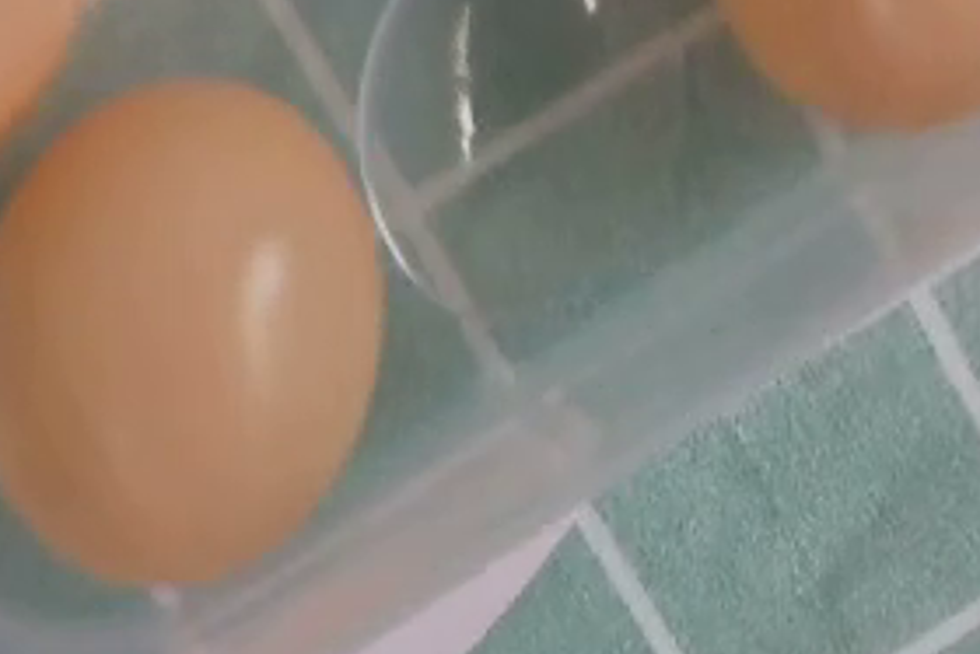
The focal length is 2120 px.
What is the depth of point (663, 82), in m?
0.247
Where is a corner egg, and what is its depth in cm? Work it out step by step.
Location: (173, 333)
Endpoints: (139, 583), (216, 82)
Size in the image = sqrt((216 - 139)**2 + (583 - 82)**2) = 507 px
Physical size ~ 5.1 cm
Distance from the camera = focal length * physical size / size in the image = 2120 * 5.1 / 507 = 21.3 cm
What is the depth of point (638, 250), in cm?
24.9
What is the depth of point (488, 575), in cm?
26.1
